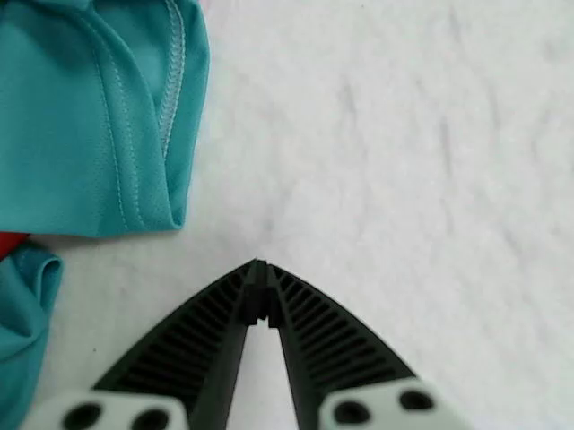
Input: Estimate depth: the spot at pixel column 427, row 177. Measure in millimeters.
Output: About 144 mm.
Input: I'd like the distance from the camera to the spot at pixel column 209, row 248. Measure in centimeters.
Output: The camera is 14.6 cm from the spot at pixel column 209, row 248.
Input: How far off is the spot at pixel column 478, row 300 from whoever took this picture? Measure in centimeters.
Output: Somewhere near 13.8 cm.
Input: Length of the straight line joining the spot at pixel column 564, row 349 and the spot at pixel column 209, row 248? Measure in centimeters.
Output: 12.5 cm or so.
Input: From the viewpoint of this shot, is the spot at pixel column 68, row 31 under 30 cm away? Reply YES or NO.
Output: YES
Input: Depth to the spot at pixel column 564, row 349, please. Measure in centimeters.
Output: Depth: 13.5 cm.
